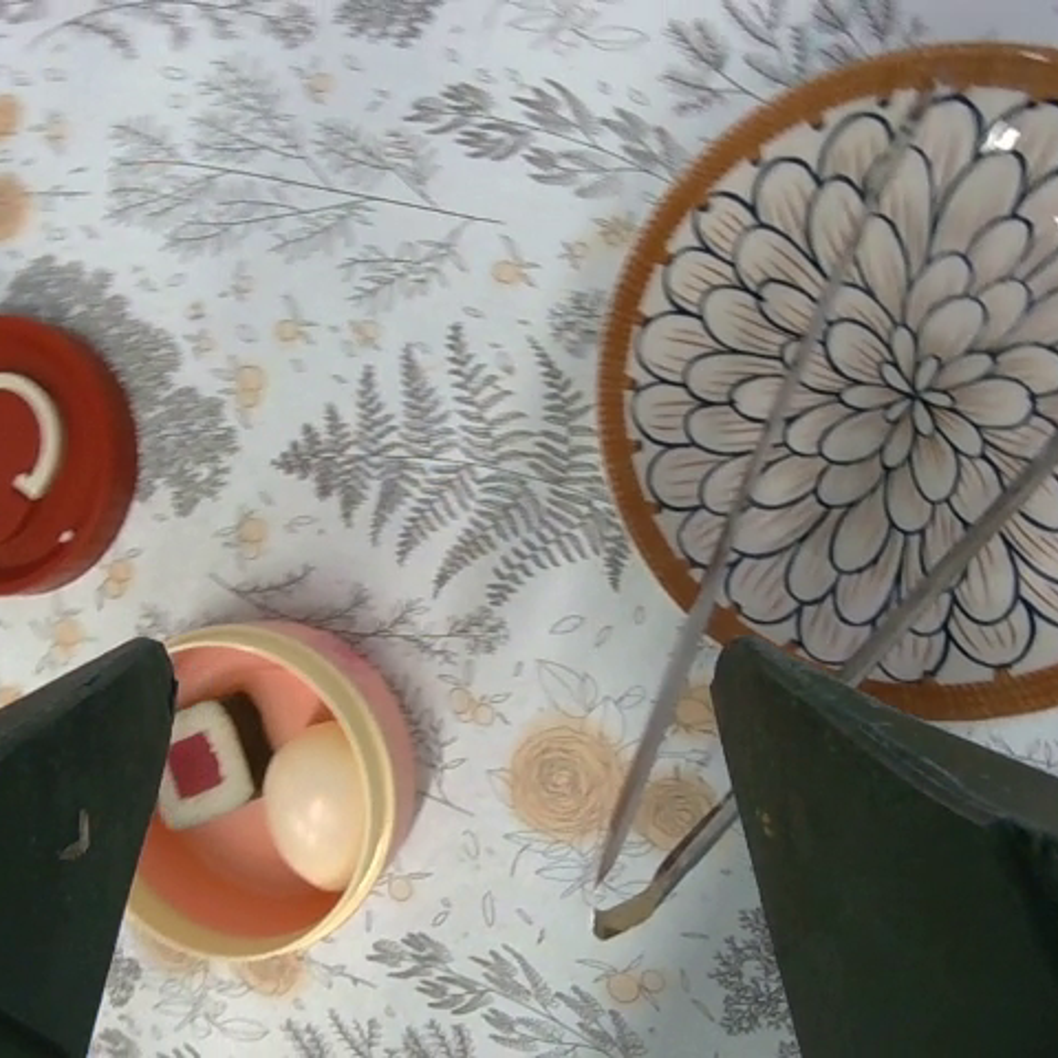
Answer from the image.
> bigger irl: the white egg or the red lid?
red lid
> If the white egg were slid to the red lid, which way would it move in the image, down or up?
up
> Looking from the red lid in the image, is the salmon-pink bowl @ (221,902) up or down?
down
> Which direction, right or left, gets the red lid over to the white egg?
right
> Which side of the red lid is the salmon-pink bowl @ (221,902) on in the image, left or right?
right
